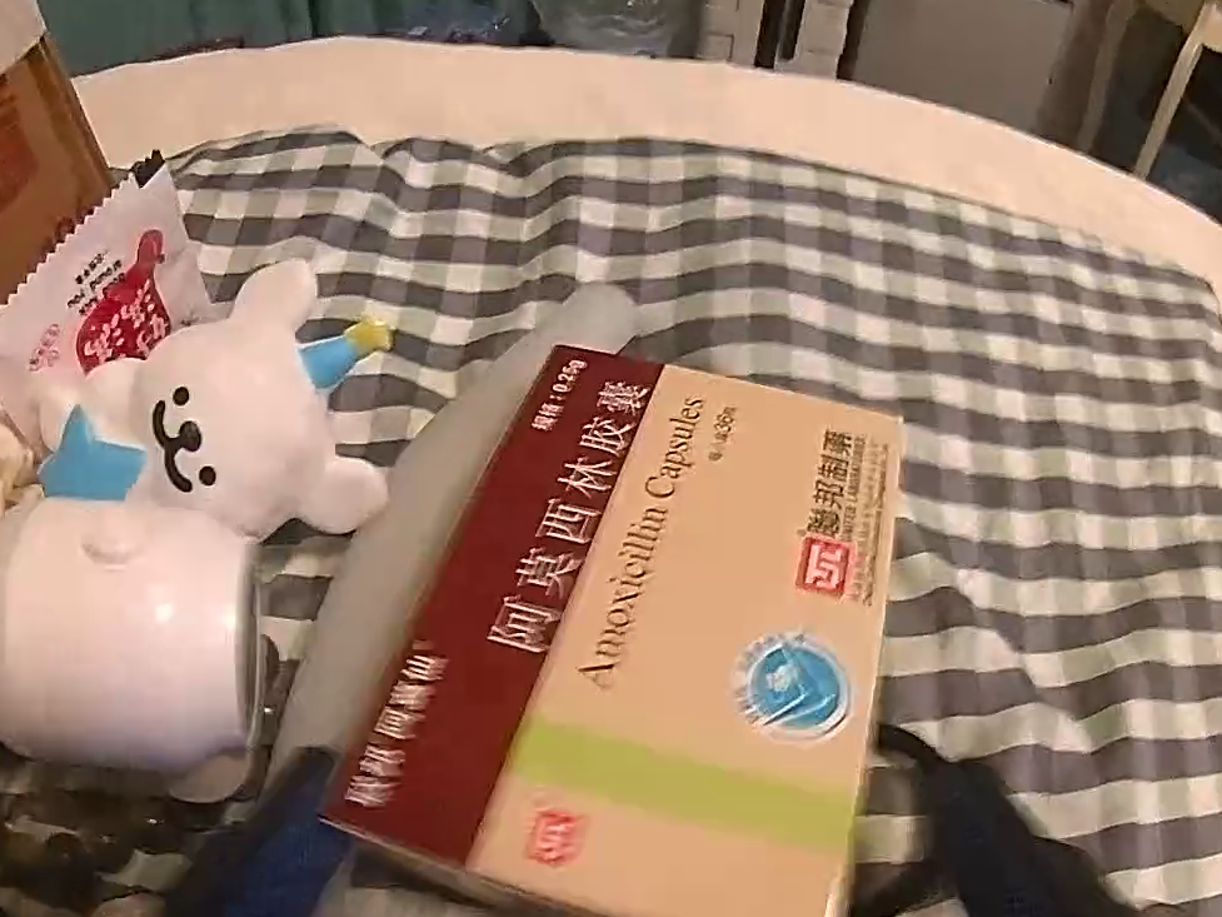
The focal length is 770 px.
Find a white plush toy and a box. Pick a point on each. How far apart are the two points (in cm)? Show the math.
White plush toy: at (218, 423), depth ≈ 12.0 cm
Box: at (628, 706), depth ≈ 10.6 cm
Gap in the image plane ≈ 8.5 cm
Depth gap = 12.0 - 10.6 = 1.4 cm
Distance = √(gap in the image plane² + depth gap²) = √(8.5² + 1.4²) = 8.6 cm
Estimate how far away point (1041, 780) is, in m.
0.133
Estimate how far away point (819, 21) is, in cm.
115.8
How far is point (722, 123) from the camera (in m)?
0.254
